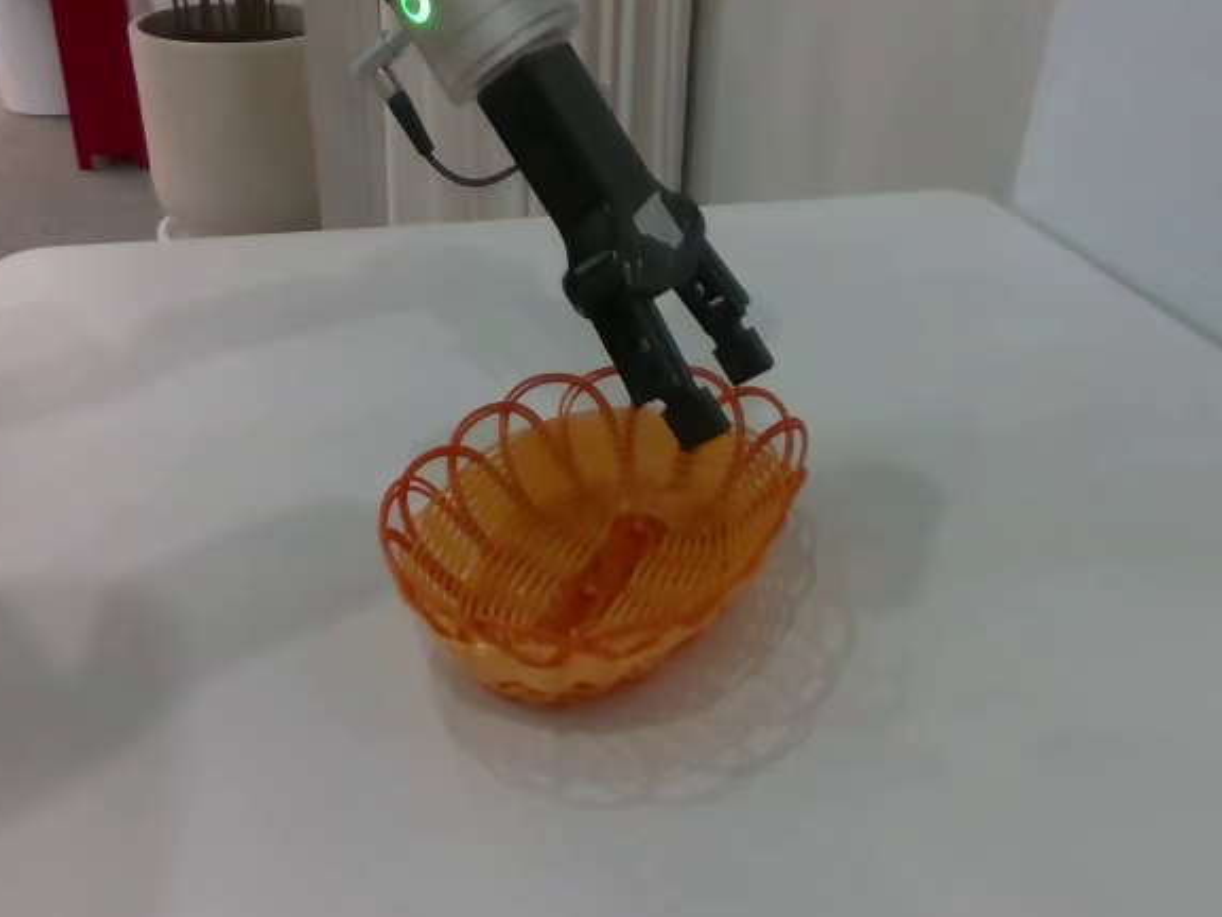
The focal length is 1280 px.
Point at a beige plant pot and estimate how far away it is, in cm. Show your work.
Pixel: (230, 105)
Opposite edges: (146, 127), (309, 113)
Apparent size = √((309 - 146)² + (127 - 113)²) = 164 px
Real size ≈ 22.4 cm
Depth = focal length × real size / apparent size = 1280 × 22.4 / 164 = 174.8 cm
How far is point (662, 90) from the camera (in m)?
1.535
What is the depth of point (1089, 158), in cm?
71.5
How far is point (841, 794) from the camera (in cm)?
36.1
